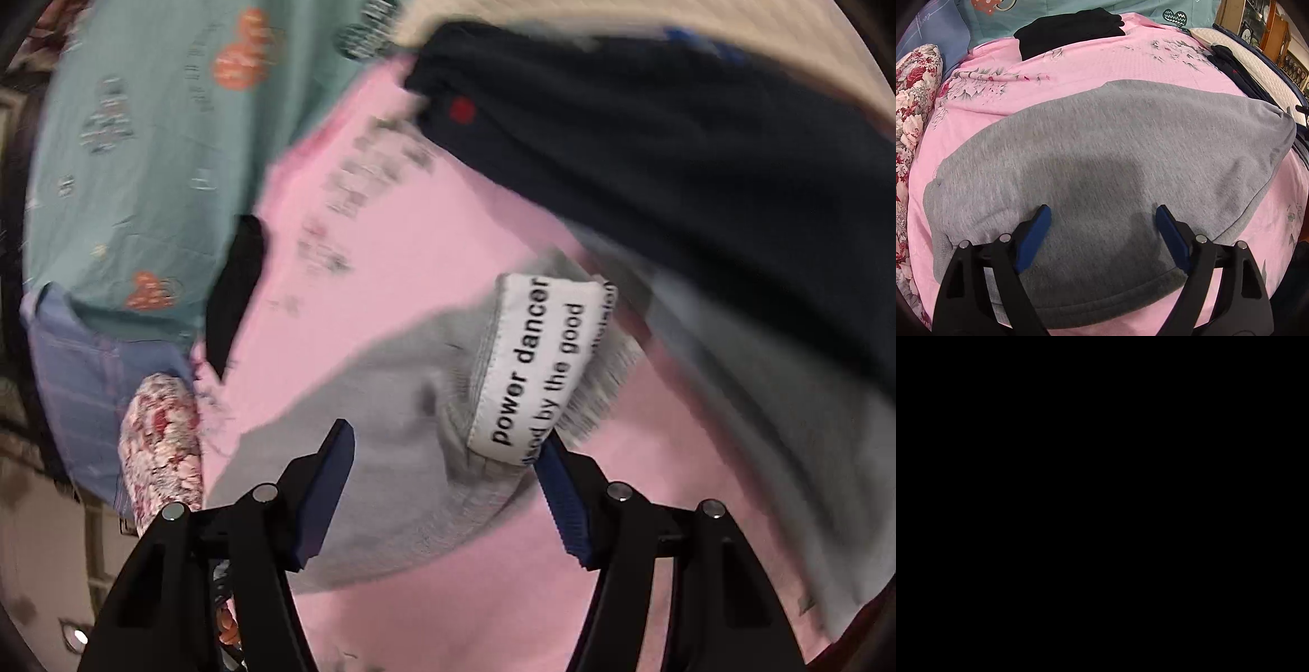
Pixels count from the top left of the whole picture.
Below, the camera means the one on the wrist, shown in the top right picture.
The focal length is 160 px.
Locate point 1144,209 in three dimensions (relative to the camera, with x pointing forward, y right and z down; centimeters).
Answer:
(11.5, 3.2, 3.4)

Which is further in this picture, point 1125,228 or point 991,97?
point 991,97

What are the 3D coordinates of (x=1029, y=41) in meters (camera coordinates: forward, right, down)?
(0.240, -0.159, -0.267)

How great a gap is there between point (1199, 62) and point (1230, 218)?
0.457m

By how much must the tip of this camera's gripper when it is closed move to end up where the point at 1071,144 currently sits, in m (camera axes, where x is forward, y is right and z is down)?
(0.002, -0.026, -0.052)

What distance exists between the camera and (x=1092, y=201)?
0.377 ft

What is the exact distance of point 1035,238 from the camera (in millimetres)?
81

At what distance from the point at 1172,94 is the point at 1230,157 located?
111 millimetres

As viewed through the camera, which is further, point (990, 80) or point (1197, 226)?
point (990, 80)

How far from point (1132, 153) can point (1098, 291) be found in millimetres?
114

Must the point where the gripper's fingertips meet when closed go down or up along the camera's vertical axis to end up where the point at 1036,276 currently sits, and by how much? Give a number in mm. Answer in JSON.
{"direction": "down", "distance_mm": 44}

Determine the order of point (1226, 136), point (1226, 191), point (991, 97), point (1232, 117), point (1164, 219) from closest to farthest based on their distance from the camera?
1. point (1164, 219)
2. point (1226, 191)
3. point (1226, 136)
4. point (1232, 117)
5. point (991, 97)

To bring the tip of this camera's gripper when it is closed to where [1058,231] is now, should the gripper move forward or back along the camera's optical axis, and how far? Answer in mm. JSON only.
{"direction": "back", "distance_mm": 28}

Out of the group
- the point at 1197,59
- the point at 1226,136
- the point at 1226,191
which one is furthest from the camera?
the point at 1197,59

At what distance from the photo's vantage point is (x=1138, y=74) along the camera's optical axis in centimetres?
24.8

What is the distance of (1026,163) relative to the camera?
0.115 metres

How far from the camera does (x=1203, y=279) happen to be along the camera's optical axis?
42 millimetres

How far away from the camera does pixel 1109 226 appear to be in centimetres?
10.7

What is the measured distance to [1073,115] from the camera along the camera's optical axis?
14.4cm

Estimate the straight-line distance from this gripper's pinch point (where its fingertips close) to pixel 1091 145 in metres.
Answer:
0.052

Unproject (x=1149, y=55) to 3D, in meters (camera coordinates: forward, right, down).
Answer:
(0.298, 0.113, -0.257)

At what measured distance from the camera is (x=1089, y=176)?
0.122 m

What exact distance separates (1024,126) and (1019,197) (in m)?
0.065

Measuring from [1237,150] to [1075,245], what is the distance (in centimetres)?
21.2

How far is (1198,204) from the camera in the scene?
0.118 metres

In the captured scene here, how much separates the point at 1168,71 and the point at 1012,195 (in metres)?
0.345
